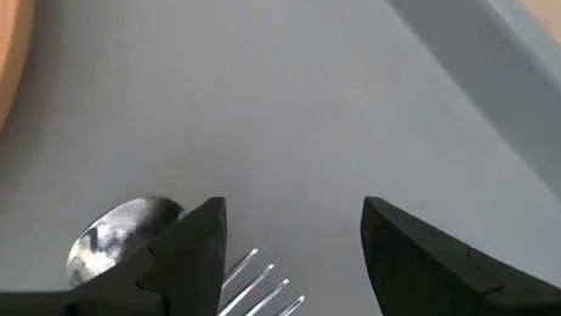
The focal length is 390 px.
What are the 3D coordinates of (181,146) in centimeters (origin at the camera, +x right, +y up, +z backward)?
(-3.8, 0.4, -15.1)

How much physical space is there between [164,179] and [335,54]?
0.08 meters

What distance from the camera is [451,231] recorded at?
14.2cm

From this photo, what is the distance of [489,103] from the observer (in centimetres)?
14.3

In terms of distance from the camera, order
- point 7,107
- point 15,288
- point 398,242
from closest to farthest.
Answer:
point 398,242, point 7,107, point 15,288

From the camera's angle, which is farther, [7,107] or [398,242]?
[7,107]

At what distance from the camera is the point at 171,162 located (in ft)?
0.49

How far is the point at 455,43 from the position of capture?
0.14 metres

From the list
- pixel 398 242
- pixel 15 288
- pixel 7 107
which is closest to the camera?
pixel 398 242

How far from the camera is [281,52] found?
0.15 metres

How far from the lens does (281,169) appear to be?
14.8 centimetres

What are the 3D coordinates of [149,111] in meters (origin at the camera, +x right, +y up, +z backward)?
(-0.051, 0.018, -0.152)

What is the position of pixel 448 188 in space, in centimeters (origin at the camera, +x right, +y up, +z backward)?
(5.9, -1.1, -14.4)

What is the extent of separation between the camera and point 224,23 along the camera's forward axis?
0.15 meters

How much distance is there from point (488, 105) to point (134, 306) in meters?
0.14

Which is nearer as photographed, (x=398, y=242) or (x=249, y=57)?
(x=398, y=242)

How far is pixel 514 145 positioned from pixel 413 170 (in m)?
0.04

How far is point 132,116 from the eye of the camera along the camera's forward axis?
0.15m

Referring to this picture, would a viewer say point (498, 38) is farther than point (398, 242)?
Yes

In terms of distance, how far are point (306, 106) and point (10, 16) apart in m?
0.10

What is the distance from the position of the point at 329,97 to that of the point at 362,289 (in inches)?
2.76

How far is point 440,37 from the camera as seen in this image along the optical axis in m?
0.14

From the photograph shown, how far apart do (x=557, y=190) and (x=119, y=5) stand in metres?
0.18
